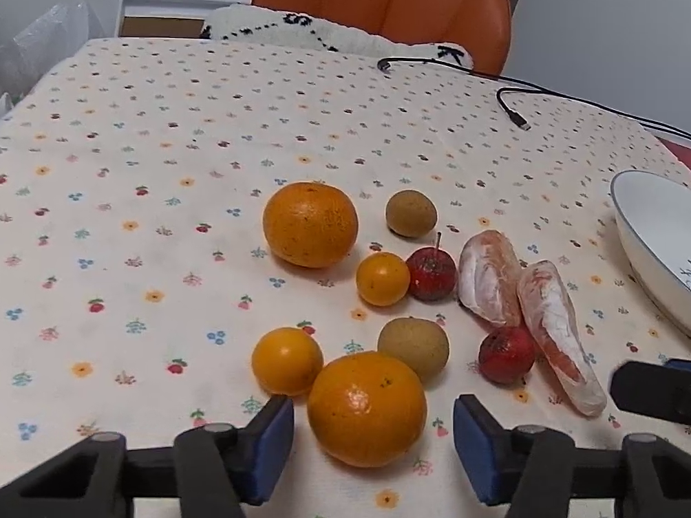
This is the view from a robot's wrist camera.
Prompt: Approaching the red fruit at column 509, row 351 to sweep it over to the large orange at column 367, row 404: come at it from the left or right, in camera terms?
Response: right

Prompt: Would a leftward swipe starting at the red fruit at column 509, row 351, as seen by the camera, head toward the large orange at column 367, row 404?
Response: yes

